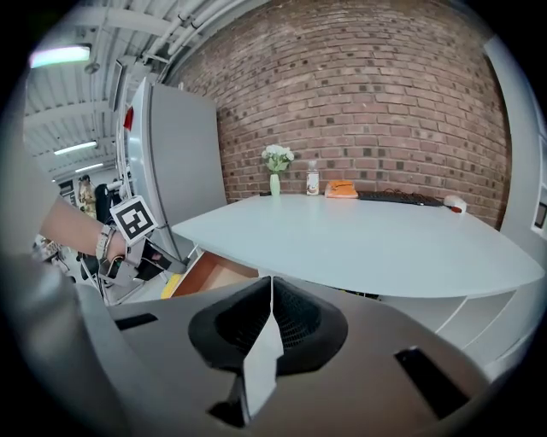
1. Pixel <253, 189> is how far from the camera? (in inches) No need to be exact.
Around 37 inches.
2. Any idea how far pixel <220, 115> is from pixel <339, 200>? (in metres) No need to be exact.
Roughly 1.07 metres in a straight line.
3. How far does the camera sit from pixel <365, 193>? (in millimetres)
Roughly 564 millimetres from the viewpoint.
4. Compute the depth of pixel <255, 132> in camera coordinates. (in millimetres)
772 millimetres, roughly.
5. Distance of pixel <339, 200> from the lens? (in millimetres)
Approximately 553 millimetres.
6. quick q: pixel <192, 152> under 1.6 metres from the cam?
Yes.
